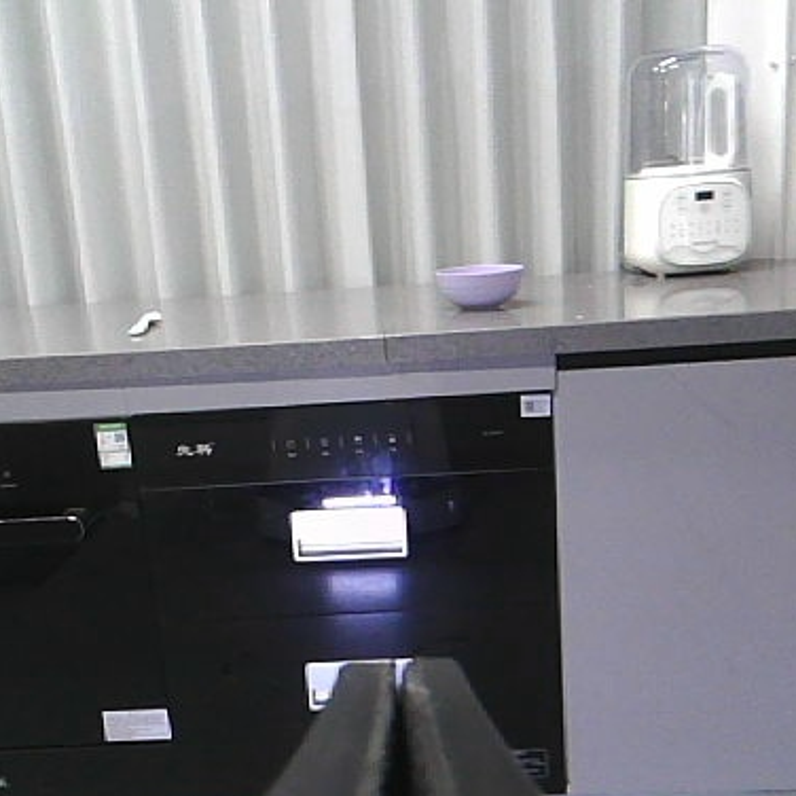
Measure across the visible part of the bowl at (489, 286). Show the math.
Physical size ~ 11.4 cm
Opposite edges: (439, 286), (517, 286)
Size in pixels = 517 - 439 = 78 px
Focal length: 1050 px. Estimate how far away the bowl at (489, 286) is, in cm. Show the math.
Distance = focal length * physical size / size in pixels = 1050 * 11.4 / 78 = 153.5 cm
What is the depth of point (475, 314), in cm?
150.7
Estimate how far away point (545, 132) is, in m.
1.899
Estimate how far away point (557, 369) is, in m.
1.394
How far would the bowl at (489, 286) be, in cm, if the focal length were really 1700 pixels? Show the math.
Distance = focal length * physical size / size in pixels = 1700 * 11.4 / 78 = 248.5 cm
